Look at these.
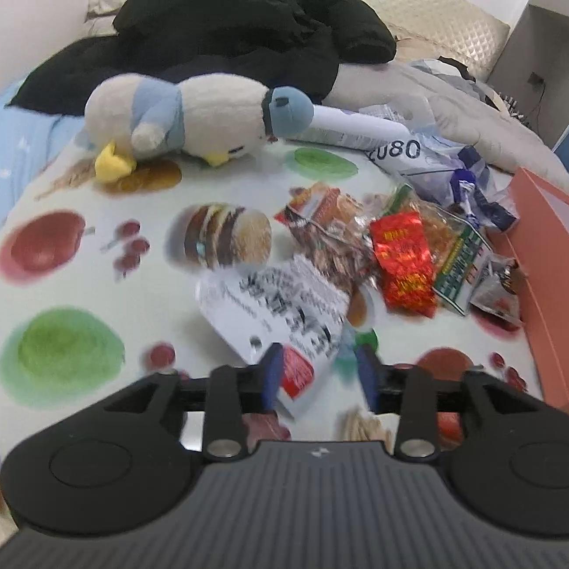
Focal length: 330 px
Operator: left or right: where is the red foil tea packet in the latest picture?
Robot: right
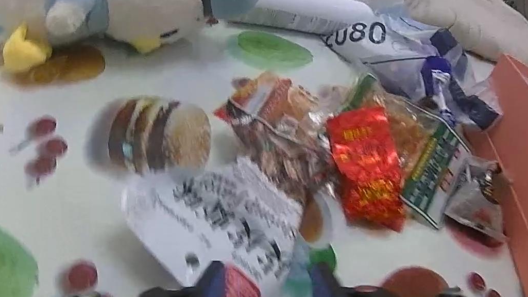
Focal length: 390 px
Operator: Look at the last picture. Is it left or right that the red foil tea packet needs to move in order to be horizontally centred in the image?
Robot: left
